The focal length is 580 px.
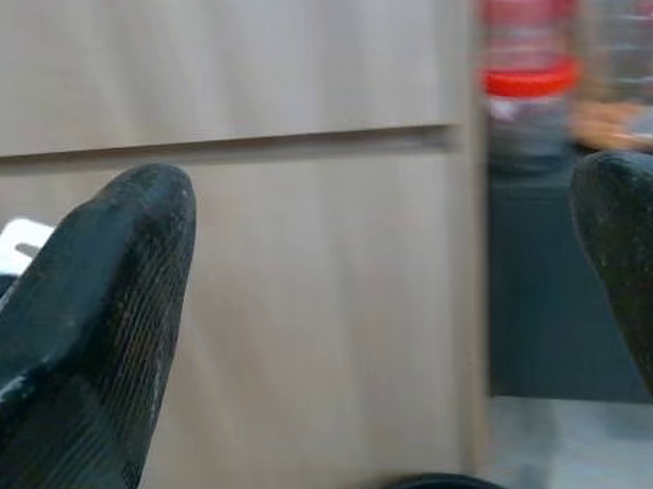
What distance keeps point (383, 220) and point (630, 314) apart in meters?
0.36

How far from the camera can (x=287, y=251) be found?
1.571 ft

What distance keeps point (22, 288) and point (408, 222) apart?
0.39 m

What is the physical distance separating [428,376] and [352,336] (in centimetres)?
8.1

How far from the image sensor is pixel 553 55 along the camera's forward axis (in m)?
0.56

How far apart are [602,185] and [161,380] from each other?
0.239ft

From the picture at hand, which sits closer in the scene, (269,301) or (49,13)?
(49,13)

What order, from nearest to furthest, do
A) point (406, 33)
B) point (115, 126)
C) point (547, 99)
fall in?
point (406, 33) → point (115, 126) → point (547, 99)

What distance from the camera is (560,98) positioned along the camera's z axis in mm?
550

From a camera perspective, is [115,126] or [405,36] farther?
[115,126]

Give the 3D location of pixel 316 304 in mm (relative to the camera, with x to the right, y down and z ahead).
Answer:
(-8, 52, 507)

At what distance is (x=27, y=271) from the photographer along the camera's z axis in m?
0.06

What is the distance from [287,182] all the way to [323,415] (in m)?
0.27

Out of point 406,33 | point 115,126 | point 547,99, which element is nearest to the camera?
point 406,33

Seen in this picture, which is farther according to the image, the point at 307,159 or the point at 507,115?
the point at 507,115

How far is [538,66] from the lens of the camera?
555 mm

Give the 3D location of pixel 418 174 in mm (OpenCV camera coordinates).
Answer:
(67, -51, 415)

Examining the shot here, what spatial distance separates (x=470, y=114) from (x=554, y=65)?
0.24 m

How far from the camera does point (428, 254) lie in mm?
454

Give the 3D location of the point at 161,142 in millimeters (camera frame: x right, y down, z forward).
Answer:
(-126, -78, 442)

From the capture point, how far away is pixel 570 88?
55.4cm

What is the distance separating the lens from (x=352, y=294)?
493mm

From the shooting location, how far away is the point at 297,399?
1.931ft
